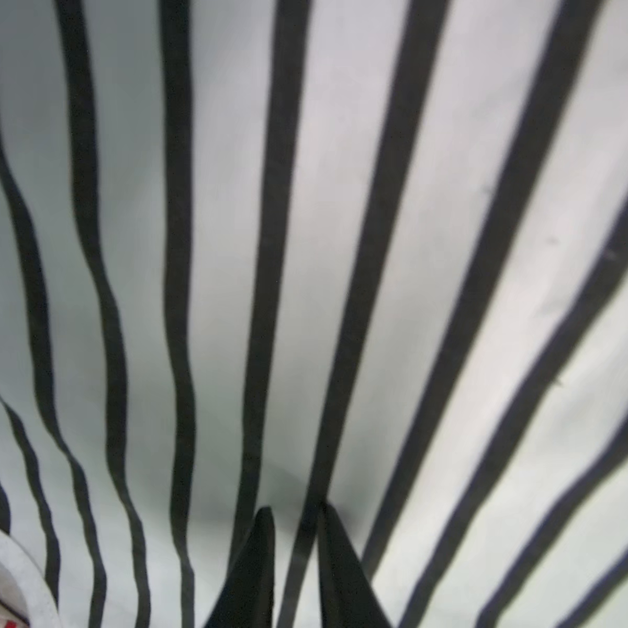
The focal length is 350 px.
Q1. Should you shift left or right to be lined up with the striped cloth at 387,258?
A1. right

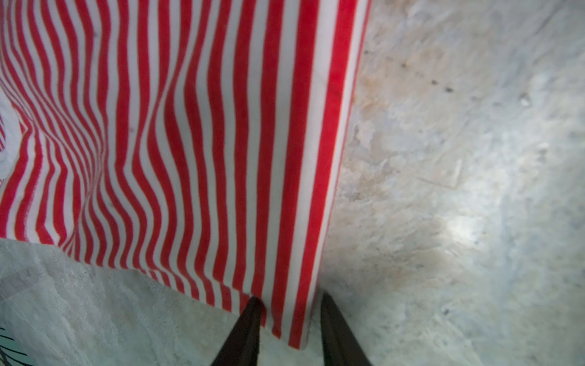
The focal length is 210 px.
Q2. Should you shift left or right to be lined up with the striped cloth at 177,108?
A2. left

